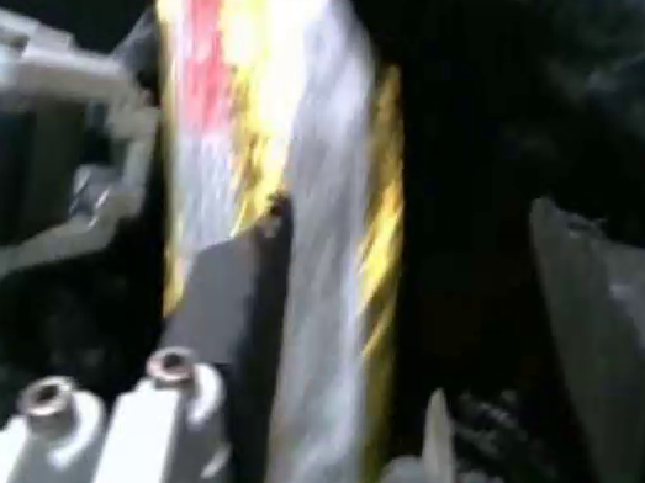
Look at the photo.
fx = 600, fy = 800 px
[request] Checking: how far is point [21, 189] from my camera right now? Reply in plain English.
[reply] The estimated depth of point [21, 189] from the camera is 150 millimeters.
[request] Checking: how far is point [132, 141] from my camera right now? Reply in plain English.
[reply] The estimated depth of point [132, 141] from the camera is 199 millimeters.
[request] Checking: how far is point [98, 117] from my camera right now? Reply in plain English.
[reply] The estimated depth of point [98, 117] from the camera is 185 millimeters.
[request] Checking: how far is point [49, 153] from my camera right now? Reply in plain English.
[reply] The estimated depth of point [49, 153] from the camera is 160 millimeters.
[request] Checking: how far is point [123, 106] from my camera right now? Reply in plain English.
[reply] The estimated depth of point [123, 106] from the camera is 191 millimeters.
[request] In three-dimensional space, how far apart are point [132, 141] and point [49, 153]? Reply in plain English.
[reply] Taking depth into account, point [132, 141] and point [49, 153] are 40 millimeters apart.
